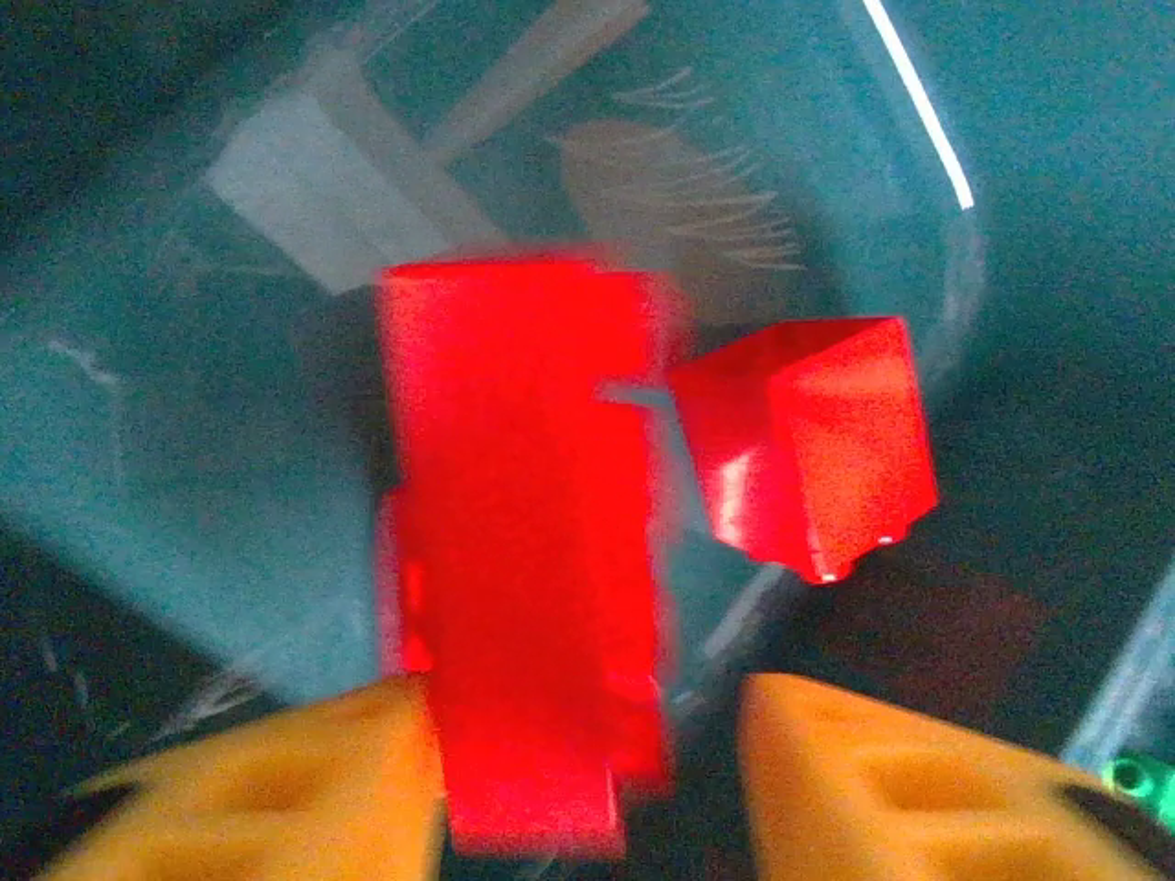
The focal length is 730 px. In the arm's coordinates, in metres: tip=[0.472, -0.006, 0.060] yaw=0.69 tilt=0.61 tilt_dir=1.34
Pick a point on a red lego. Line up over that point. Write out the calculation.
Red lego: pixel (801, 413)
Where the gripper would land: (594, 709)
Offset right in the picture: about 0.046 m
Offset up in the picture: about 0.036 m
Picture right, in the arm's axes = (cos(yaw), sin(yaw)) = (cos(0.69), sin(0.69)) = (0.771, 0.637)
Picture up, in the arm's axes = (-sin(yaw), cos(yaw)) = (-0.637, 0.771)
Move = offset right * picture right + offset up * picture up = 0.046 * (0.771, 0.637) + 0.036 * (-0.637, 0.771) = (0.013, 0.057) m
Target = tip + move = (0.472, -0.006) + (0.013, 0.057) = (0.485, 0.051) m
Distance to move = sqrt(0.013^2 + 0.057^2) = 0.058 m
Already lined up (within 0.02 m)? 0.058 >= 0.02, so no
